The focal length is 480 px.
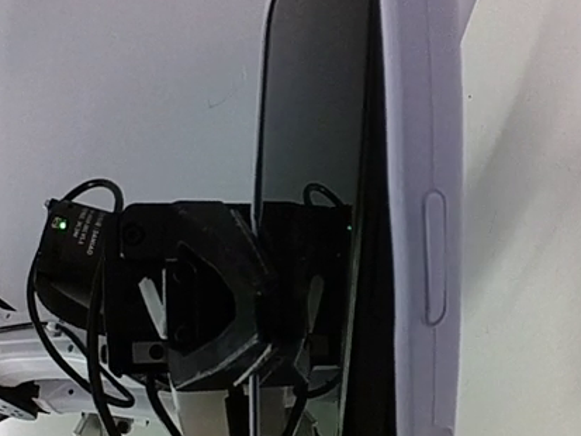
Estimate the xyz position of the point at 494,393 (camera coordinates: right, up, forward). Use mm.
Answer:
(138, -118, 293)

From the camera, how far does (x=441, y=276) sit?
0.238 ft

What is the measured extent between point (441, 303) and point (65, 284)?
218 millimetres

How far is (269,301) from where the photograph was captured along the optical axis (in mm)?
113

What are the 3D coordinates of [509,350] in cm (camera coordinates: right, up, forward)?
(14.5, -8.7, 28.9)

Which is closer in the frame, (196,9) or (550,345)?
(550,345)

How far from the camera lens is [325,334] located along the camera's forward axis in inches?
4.33

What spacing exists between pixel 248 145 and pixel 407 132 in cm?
46.3

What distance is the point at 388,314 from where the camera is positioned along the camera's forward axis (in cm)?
7.3

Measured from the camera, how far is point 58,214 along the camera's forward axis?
23.6cm

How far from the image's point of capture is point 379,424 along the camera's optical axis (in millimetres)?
75

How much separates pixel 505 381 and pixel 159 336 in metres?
0.228

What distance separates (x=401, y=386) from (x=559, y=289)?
23.4 centimetres

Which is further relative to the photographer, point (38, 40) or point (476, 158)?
point (38, 40)

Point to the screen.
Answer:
(315, 89)

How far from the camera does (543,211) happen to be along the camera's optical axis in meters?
0.286

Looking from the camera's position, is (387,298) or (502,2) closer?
(387,298)

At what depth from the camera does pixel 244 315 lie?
119 millimetres
